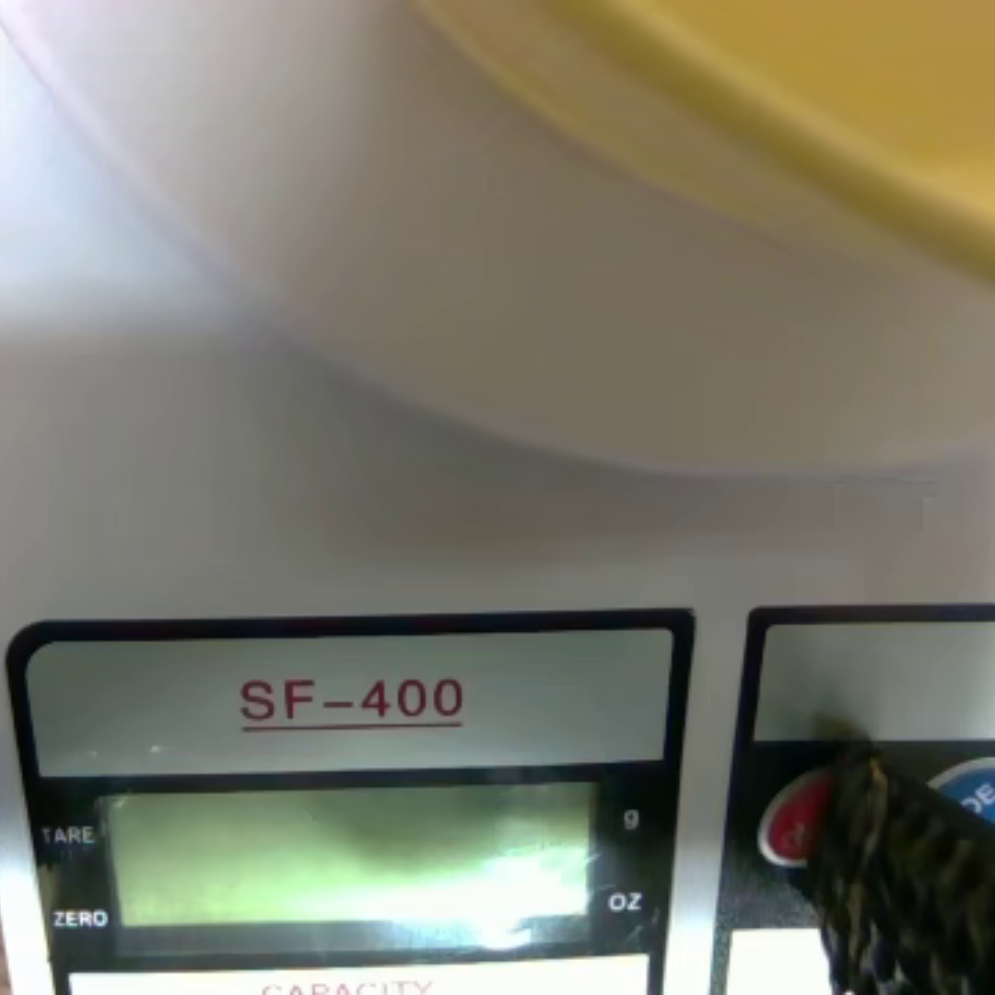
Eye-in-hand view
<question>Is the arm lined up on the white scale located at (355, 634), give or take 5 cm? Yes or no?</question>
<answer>Yes.</answer>
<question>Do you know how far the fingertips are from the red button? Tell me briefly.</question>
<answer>My estimate: 4.2 cm.</answer>
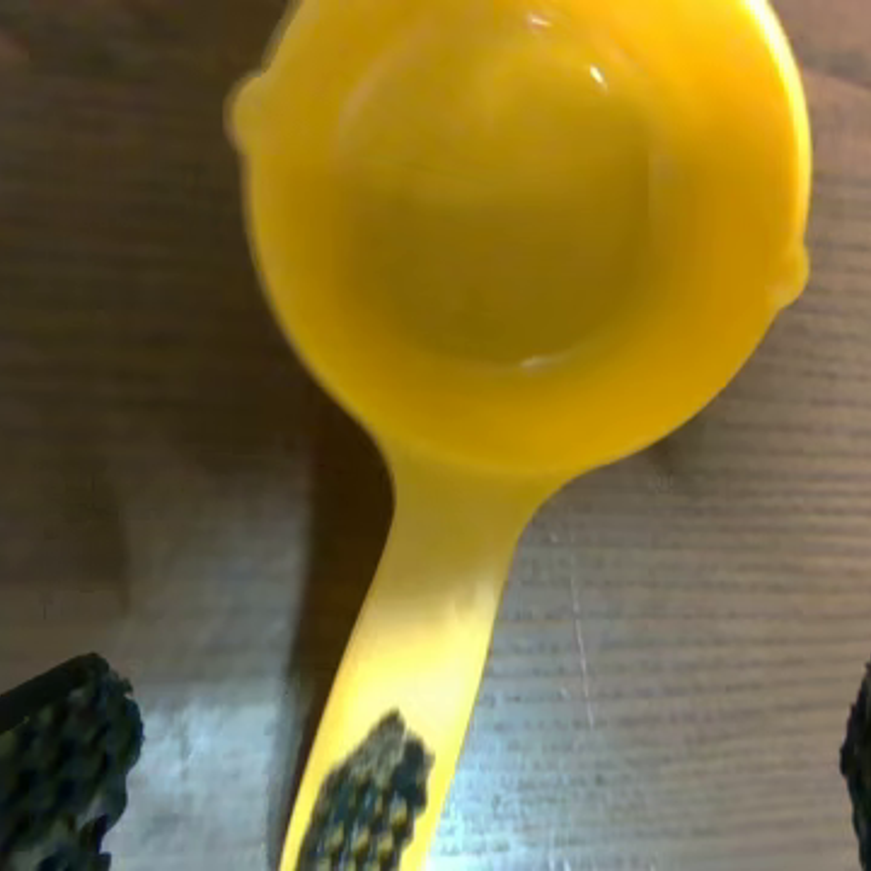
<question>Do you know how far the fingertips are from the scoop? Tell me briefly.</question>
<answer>My estimate: 7.6 cm.</answer>
